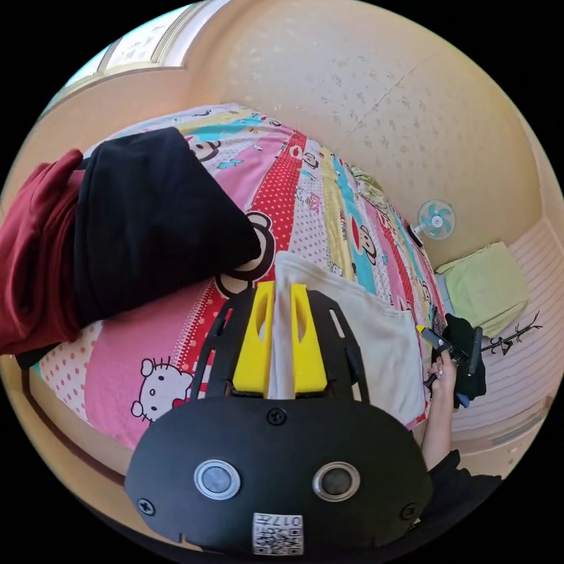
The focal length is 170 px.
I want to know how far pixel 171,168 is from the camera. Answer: 16.5 cm
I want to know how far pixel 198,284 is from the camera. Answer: 22.2 cm
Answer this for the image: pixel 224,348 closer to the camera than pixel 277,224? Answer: yep
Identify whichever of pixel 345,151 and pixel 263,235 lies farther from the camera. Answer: pixel 345,151
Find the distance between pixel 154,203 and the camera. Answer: 14.5 cm
